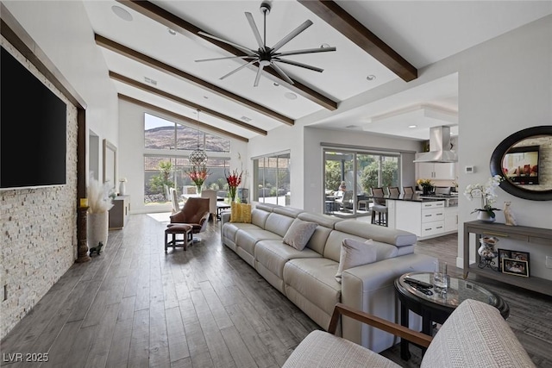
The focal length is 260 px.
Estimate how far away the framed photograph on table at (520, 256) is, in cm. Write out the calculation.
Edge pixels: (510, 253), (529, 257)
Physical span ≈ 23.8 cm
Apparent span = √((529 − 510)² + (257 − 253)²) = 19 px
Distance = focal length × physical span ÷ apparent span = 260 × 23.8 ÷ 19 = 325.7 cm
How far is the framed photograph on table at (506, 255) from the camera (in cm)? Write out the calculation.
Edge pixels: (501, 248), (501, 270)
Physical span ≈ 27.5 cm
Apparent span = 270 − 248 = 22 px
Distance = focal length × physical span ÷ apparent span = 260 × 27.5 ÷ 22 = 325.0 cm
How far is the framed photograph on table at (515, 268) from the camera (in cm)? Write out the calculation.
Edge pixels: (501, 265), (529, 269)
Physical span ≈ 33.6 cm
Apparent span = √((529 − 501)² + (269 − 265)²) = 28 px
Distance = focal length × physical span ÷ apparent span = 260 × 33.6 ÷ 28 = 312.0 cm
